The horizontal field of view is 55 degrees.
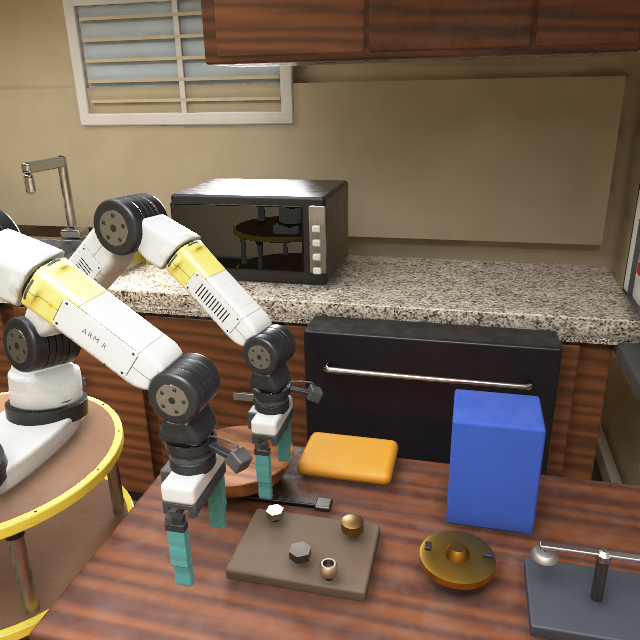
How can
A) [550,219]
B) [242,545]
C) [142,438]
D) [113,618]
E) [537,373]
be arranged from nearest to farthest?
[113,618] < [242,545] < [537,373] < [142,438] < [550,219]

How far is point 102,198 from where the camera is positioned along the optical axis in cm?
322.6

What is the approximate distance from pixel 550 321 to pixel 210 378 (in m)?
1.385

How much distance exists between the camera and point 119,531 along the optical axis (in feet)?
4.104

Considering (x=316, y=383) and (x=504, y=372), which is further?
(x=316, y=383)

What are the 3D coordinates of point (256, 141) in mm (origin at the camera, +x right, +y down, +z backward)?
(-303, -852, -2927)

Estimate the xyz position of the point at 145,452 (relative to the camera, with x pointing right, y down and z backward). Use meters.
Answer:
(-0.696, 0.528, -2.446)

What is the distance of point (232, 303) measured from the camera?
106.6 centimetres

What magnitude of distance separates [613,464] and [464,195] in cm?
133.1

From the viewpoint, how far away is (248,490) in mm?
1287

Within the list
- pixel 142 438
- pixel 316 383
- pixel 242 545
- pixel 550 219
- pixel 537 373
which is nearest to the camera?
pixel 242 545

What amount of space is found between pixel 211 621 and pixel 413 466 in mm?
598

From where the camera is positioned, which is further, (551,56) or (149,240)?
(551,56)

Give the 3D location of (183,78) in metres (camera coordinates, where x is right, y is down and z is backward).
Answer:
(-0.644, -1.139, -2.891)

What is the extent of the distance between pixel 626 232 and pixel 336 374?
1598mm

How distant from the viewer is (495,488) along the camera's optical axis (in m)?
1.197

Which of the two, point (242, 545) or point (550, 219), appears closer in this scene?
point (242, 545)

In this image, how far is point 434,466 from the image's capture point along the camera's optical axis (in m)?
1.443

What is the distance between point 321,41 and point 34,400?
55.99 inches

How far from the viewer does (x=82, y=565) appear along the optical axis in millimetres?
1285

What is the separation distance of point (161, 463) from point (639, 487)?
5.816 feet

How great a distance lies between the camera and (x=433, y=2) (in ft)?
6.171

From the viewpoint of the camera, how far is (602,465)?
265.2 cm
